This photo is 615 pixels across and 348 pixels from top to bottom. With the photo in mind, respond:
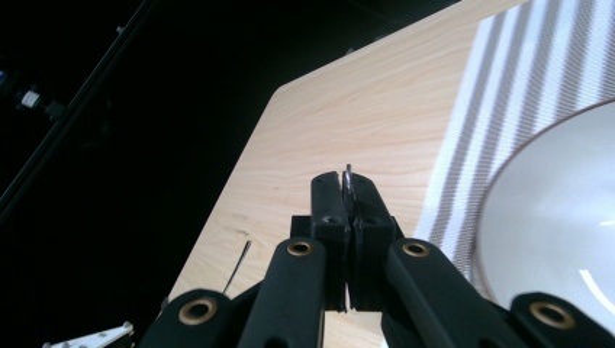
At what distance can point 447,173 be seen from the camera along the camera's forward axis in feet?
0.87

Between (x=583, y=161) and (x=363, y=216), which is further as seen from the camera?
(x=583, y=161)

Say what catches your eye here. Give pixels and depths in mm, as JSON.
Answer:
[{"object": "plate", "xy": [551, 218], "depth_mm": 152}]

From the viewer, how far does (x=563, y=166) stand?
14.3cm

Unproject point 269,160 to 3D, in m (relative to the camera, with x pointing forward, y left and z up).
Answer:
(0.566, 0.068, 0.024)

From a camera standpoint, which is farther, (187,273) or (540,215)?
(187,273)

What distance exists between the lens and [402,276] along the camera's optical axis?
0.06 m

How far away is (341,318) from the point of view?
27.4 centimetres

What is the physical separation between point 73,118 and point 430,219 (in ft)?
3.62

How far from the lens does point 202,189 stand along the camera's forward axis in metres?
1.25

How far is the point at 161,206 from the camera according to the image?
1.17m

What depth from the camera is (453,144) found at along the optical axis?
0.28 metres

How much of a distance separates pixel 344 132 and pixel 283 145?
158 millimetres

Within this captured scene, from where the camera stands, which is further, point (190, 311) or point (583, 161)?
point (583, 161)

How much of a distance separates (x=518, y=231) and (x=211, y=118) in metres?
1.23

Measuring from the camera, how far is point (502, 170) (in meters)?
0.15

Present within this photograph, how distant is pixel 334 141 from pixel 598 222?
30.6 centimetres

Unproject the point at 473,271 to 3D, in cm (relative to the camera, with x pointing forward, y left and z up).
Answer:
(20.9, -11.1, -6.6)
